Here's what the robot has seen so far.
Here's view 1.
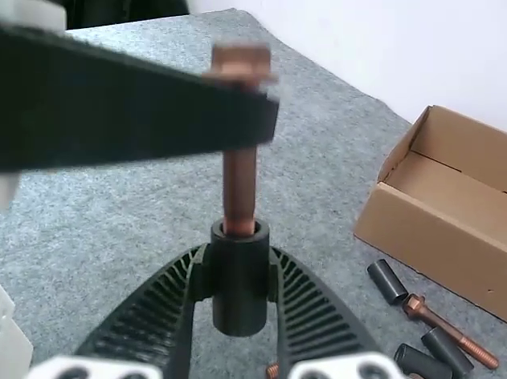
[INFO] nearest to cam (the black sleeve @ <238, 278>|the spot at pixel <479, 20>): The black sleeve @ <238, 278>.
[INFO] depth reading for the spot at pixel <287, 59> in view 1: 59.5 cm.
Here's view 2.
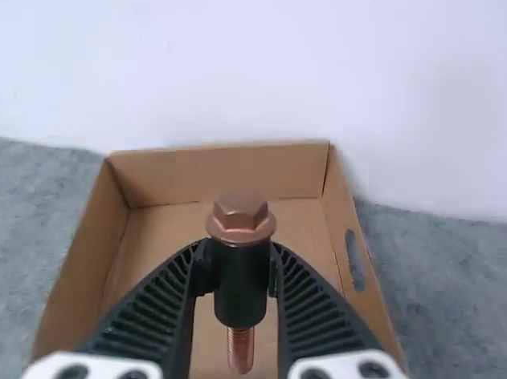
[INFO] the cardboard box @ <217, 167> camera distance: 31.0 cm.
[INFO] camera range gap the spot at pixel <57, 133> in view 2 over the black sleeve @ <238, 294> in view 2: 27.2 cm.
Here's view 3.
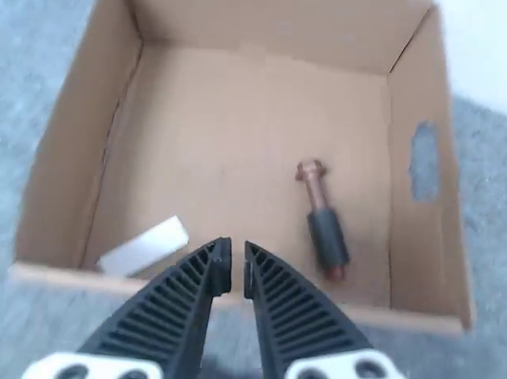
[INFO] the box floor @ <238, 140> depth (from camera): 24.3 cm.
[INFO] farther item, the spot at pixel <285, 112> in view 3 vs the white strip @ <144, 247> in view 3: The spot at pixel <285, 112> in view 3.
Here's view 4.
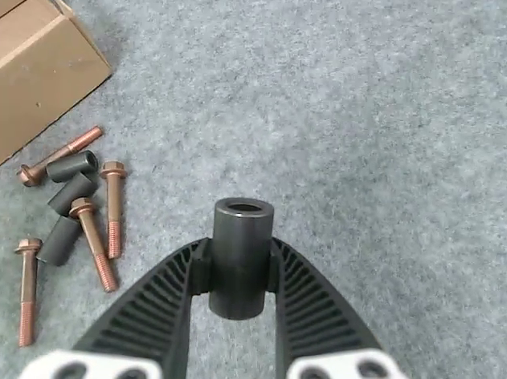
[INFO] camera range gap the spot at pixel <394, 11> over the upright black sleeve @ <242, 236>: 19.4 cm.
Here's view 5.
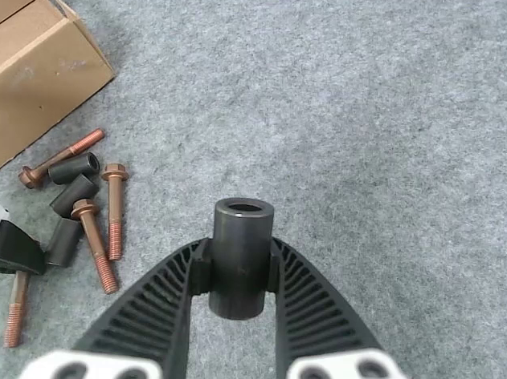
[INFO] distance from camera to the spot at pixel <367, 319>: 22.2 cm.
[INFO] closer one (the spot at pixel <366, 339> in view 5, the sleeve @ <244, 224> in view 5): The spot at pixel <366, 339> in view 5.
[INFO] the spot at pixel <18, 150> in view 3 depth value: 23.0 cm.
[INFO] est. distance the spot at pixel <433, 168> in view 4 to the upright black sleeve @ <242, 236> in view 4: 18.8 cm.
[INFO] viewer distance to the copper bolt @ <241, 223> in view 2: 11.5 cm.
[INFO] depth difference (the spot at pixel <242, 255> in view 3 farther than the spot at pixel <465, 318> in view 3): 6.5 cm.
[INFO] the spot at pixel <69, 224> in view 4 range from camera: 26.9 cm.
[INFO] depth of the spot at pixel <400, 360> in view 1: 25.3 cm.
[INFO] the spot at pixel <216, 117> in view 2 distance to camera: 32.8 cm.
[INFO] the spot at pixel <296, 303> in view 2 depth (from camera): 9.9 cm.
